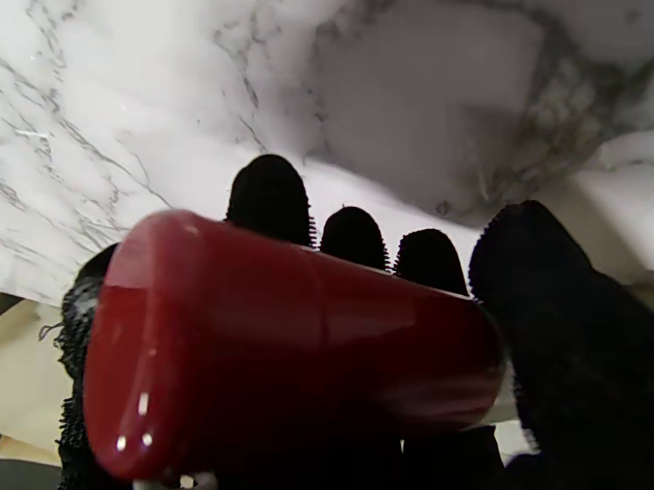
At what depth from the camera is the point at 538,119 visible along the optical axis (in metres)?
0.105

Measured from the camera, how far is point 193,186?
6.84 inches

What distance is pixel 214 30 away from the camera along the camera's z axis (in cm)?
10.3

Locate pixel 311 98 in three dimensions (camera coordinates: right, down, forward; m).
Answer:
(-0.004, -0.037, 0.116)

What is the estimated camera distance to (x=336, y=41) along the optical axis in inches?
3.88

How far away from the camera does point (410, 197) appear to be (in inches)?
5.84

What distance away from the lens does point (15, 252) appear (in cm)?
31.9

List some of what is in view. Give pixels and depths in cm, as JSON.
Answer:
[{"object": "handle", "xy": [285, 346], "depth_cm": 5.6}]

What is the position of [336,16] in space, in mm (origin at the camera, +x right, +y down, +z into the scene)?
(2, -47, 93)

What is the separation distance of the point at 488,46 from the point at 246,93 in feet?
0.200

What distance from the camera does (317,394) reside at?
2.34 inches

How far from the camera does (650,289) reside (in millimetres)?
167

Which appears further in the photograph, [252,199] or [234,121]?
[234,121]

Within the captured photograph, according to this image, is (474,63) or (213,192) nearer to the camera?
(474,63)

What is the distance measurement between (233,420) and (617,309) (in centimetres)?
5.7

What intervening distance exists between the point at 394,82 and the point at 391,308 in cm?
6.0

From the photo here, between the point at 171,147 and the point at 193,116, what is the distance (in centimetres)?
2.2

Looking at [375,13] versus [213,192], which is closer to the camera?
[375,13]
